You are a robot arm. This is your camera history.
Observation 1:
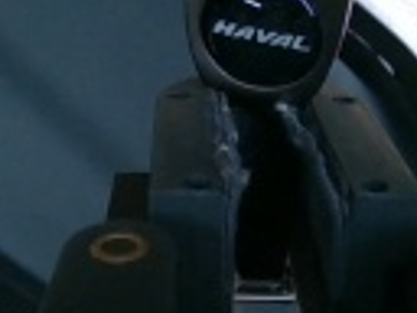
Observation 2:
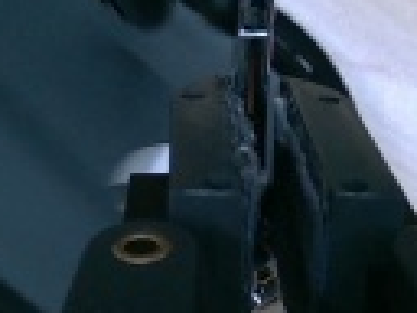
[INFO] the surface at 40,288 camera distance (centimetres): 27.4
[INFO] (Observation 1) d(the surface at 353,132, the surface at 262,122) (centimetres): 1.2
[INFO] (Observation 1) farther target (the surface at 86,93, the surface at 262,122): surface at 86,93
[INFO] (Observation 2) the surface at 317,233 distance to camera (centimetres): 8.0
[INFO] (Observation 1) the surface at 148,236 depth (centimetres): 7.5
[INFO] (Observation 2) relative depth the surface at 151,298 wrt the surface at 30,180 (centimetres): -21.5
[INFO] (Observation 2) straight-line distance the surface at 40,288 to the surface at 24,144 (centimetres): 5.7
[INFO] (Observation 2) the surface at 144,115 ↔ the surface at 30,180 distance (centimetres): 5.2
